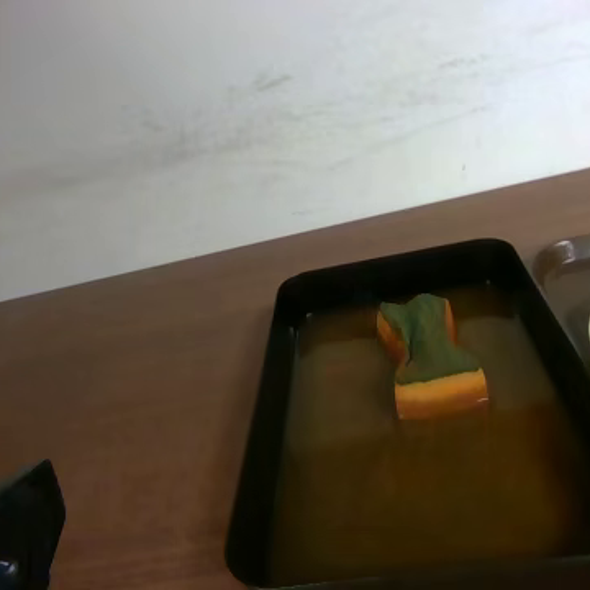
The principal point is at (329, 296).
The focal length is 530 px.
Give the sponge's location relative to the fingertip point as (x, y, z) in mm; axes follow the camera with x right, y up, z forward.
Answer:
(70, -17, 232)
